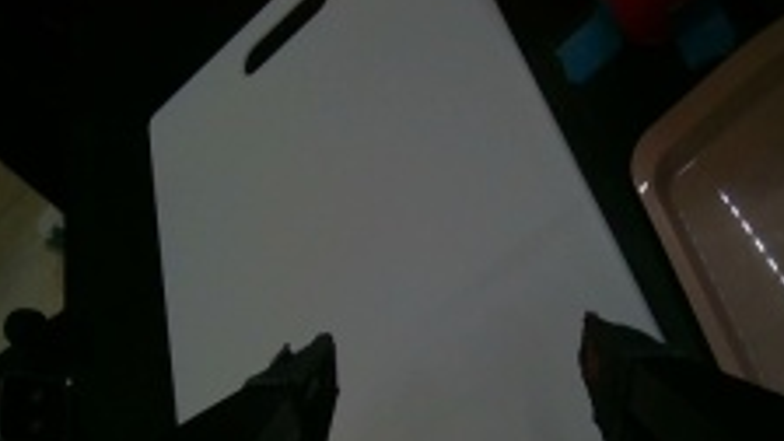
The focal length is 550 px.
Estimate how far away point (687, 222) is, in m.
0.247
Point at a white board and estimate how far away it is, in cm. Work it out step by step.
Location: (390, 208)
Edges: (173, 374), (580, 170)
Size in pixels = sqrt((580 - 173)**2 + (374 - 170)**2) = 455 px
Real size ~ 26.8 cm
Distance from the camera = focal length * real size / size in pixels = 550 * 26.8 / 455 = 32.4 cm
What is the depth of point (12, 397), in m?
0.372
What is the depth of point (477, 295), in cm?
27.9
